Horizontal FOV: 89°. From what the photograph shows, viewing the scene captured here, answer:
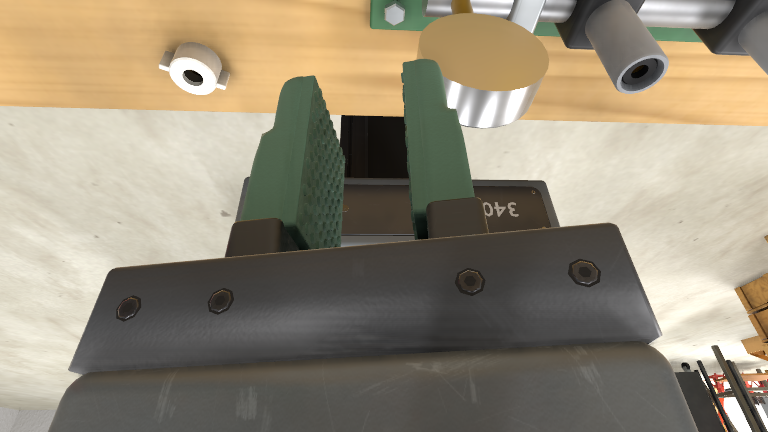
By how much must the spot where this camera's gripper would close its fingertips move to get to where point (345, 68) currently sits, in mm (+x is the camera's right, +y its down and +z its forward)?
(-23, -74, 155)

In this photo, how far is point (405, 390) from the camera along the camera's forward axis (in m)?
0.06

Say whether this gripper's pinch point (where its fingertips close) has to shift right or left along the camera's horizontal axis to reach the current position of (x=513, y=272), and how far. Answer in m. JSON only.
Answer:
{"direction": "right", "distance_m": 0.026}

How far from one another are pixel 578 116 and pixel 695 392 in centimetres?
609.7

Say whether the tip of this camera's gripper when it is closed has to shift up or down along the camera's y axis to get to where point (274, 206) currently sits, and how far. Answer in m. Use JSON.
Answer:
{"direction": "down", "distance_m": 0.030}

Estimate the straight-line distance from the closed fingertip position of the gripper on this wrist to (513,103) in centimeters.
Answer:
6.3

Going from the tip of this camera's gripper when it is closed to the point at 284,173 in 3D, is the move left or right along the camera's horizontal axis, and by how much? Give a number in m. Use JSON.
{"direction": "left", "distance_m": 0.019}

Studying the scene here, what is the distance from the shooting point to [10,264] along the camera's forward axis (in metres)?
2.29

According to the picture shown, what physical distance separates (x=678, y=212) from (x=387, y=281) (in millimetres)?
2489

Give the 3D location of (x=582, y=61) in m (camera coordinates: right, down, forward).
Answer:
(0.144, -0.112, 0.283)

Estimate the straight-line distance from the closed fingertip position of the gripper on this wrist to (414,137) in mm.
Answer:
39

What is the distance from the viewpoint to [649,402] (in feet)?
0.16

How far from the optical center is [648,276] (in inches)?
106.25

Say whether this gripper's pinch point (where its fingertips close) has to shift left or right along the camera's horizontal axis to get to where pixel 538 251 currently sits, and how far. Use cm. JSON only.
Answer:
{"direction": "right", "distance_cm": 3.0}

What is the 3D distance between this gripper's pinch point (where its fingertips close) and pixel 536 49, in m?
0.09

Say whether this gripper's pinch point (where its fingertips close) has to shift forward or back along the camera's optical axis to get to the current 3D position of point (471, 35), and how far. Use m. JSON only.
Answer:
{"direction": "forward", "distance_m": 0.039}

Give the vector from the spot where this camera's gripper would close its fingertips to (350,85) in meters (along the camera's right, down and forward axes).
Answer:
(-0.021, -0.066, 0.167)

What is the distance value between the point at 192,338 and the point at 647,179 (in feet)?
6.99

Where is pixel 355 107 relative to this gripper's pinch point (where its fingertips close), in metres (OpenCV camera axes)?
(-0.018, -0.055, 0.185)

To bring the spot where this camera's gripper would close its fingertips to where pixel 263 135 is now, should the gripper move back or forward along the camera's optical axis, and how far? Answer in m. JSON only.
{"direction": "back", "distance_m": 0.026}
